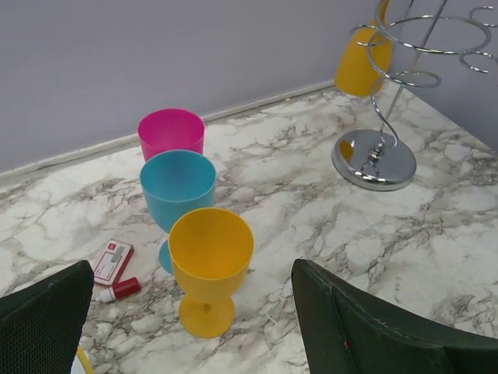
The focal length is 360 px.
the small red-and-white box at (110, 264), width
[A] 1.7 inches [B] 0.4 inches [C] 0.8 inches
[A] 1.7 inches
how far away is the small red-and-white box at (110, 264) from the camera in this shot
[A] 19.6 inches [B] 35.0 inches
[A] 19.6 inches
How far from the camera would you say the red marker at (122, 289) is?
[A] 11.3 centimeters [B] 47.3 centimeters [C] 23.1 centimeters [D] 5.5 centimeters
[B] 47.3 centimeters
